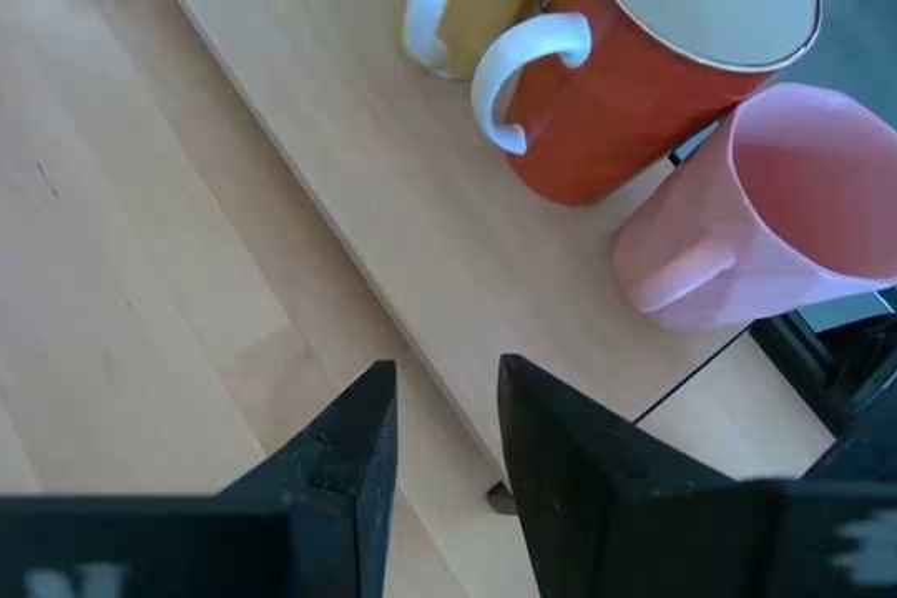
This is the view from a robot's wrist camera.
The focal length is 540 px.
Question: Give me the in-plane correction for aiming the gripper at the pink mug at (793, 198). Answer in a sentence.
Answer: Lining the jaws up with the pink mug at (793, 198) requires a translation of 17.5 cm right and 1.4 cm up.

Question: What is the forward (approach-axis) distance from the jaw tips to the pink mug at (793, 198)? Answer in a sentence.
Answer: Ignoring sideways offset, the pink mug at (793, 198) is ahead of the fingertips along the gripper's axis by 15.2 cm.

